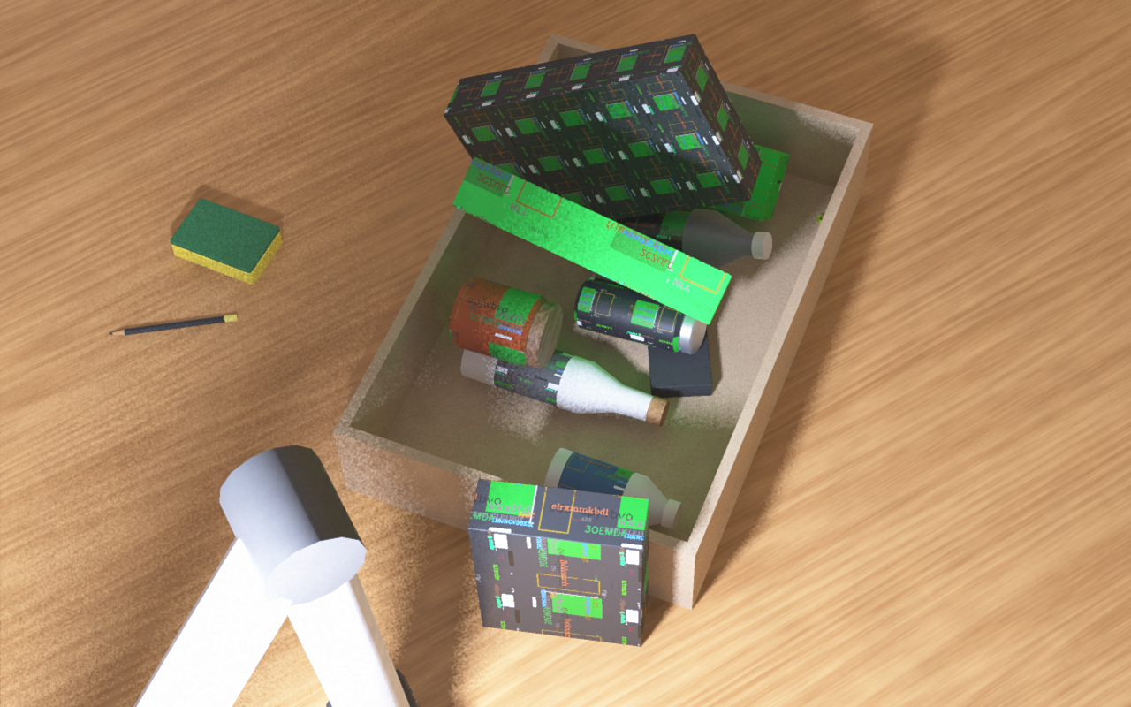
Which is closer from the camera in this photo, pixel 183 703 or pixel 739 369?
pixel 183 703

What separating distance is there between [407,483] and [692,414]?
333 millimetres

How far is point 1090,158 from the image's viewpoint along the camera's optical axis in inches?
90.86

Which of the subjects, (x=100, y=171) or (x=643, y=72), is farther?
(x=100, y=171)

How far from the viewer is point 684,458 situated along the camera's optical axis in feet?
6.848

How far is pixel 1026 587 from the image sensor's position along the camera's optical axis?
6.535 feet

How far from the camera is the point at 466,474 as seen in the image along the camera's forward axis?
194.9 cm

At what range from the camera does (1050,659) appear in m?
1.946

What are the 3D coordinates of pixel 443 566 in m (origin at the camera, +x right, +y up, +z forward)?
(-0.130, -0.227, 2.025)

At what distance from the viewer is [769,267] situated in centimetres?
222.7

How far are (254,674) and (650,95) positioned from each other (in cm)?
72.8

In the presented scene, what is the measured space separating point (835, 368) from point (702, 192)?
0.257m

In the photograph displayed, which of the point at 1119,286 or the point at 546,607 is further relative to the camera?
the point at 1119,286

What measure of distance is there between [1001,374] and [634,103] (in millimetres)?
523

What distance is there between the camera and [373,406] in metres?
2.040

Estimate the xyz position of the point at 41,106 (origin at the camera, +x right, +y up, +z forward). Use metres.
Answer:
(-0.662, 0.312, 2.403)

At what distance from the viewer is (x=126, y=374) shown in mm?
2173
